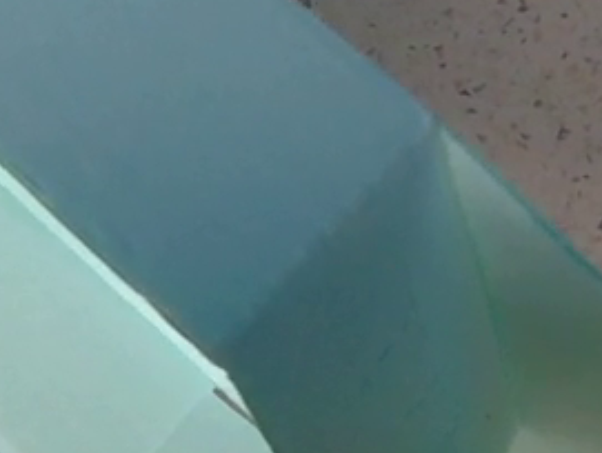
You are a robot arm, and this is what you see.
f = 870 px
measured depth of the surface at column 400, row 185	0.085 meters
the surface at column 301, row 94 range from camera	0.084 meters
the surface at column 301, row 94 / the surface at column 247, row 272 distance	0.019 meters
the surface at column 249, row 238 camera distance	0.077 meters
